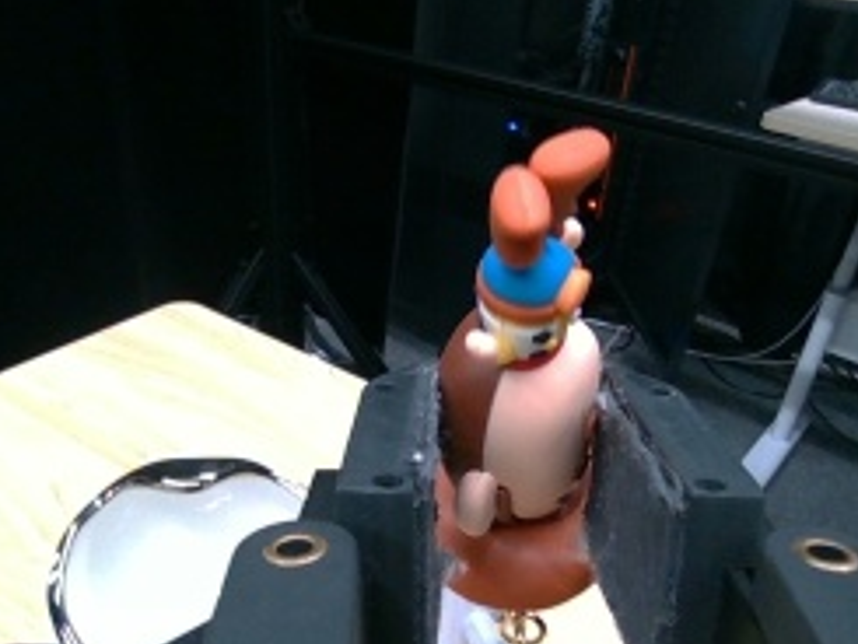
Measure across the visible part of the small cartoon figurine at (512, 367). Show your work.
Actual span ≈ 2.1 cm
Endpoints: (439, 365), (600, 371)
Span in pixels = sqrt((600 - 439)^2 + (371 - 365)^2) = 161 px
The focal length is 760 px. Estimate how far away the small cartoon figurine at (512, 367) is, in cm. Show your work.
Depth = focal length * actual span / span in pixels = 760 * 2.1 / 161 = 9.9 cm
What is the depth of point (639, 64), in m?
1.749
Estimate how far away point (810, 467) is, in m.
1.636
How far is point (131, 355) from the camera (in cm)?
64.3
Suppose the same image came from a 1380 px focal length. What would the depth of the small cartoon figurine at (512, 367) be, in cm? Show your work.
Depth = focal length * actual span / span in pixels = 1380 * 2.1 / 161 = 18.0 cm
